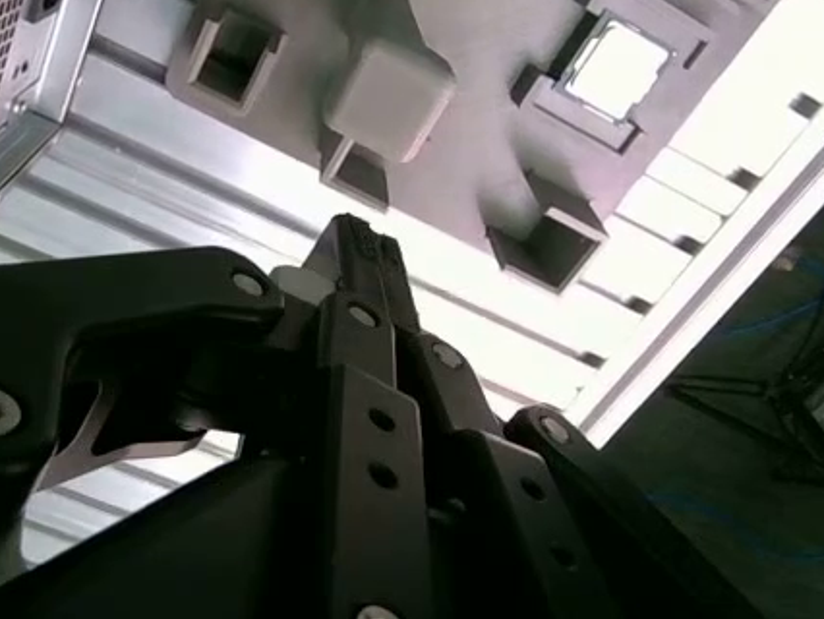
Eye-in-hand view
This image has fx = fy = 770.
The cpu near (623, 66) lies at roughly 32 cm from the camera.
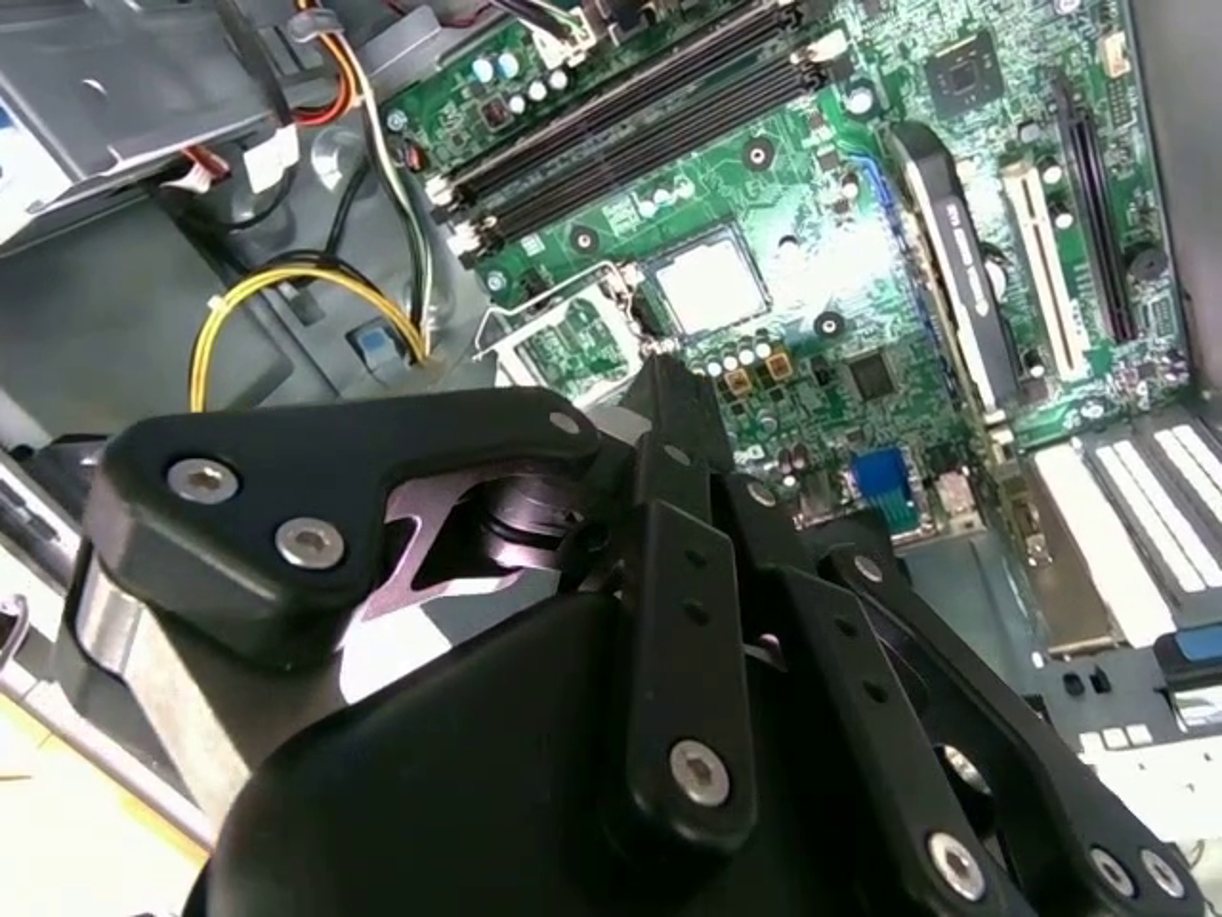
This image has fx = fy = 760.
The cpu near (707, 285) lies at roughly 30 cm from the camera.
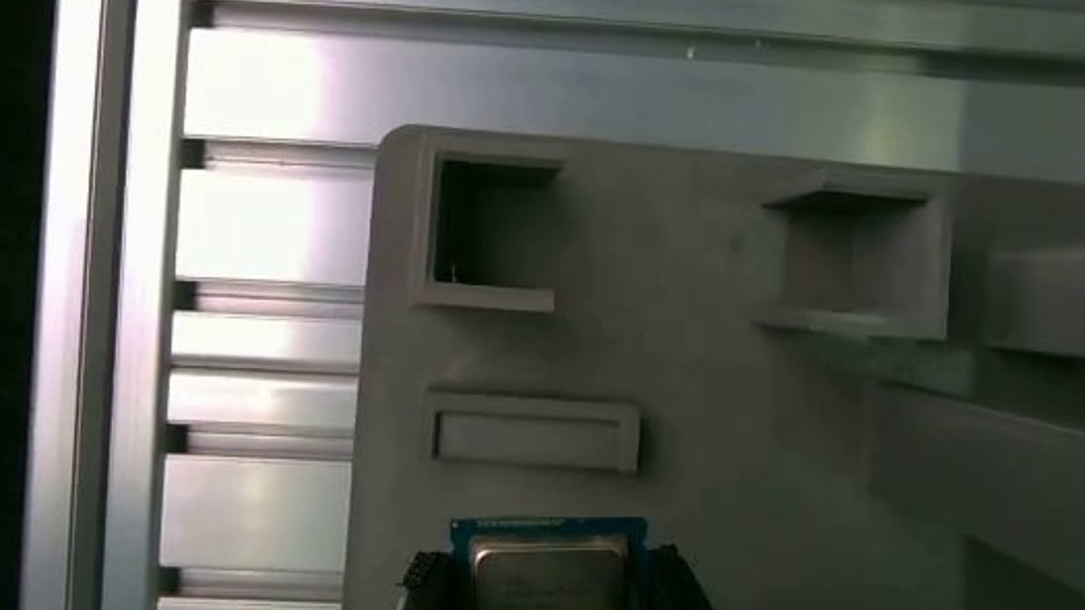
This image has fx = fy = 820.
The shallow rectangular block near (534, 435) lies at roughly 22 cm from the camera.
